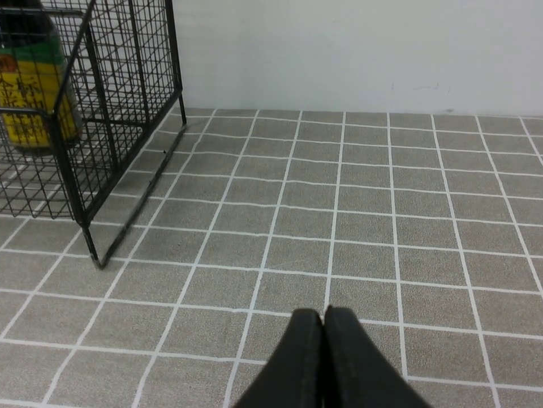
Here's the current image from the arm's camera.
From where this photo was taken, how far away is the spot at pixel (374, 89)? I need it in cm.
57.3 cm.
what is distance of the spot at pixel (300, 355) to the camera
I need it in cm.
9.1 cm.
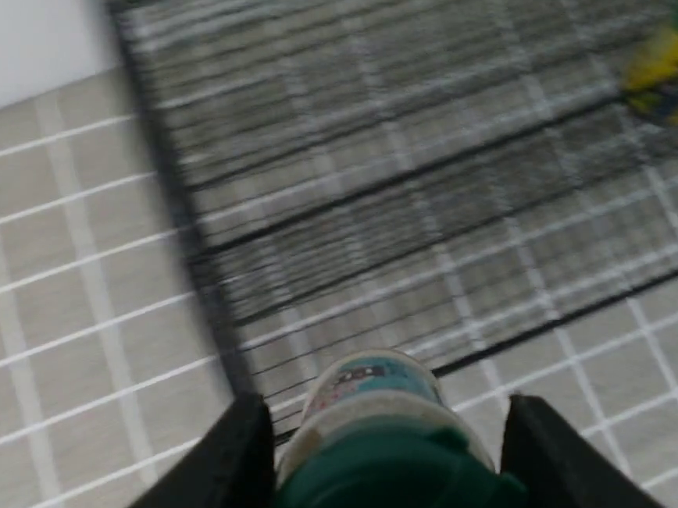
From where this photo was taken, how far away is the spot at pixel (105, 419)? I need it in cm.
39.3 cm.
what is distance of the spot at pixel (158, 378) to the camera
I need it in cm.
40.2 cm.
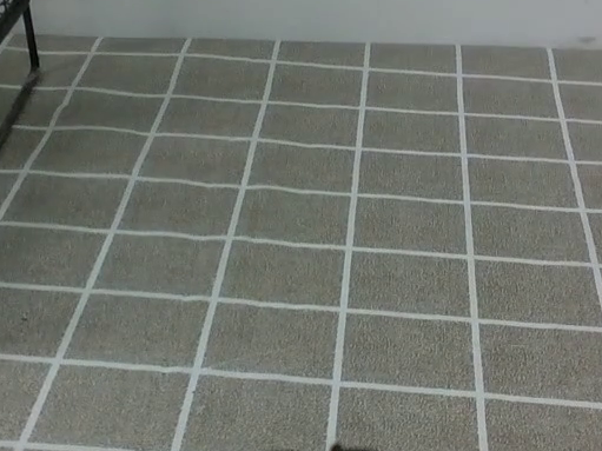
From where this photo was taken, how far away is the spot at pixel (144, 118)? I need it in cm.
52.8 cm.
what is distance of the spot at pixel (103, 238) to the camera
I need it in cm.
44.5 cm.
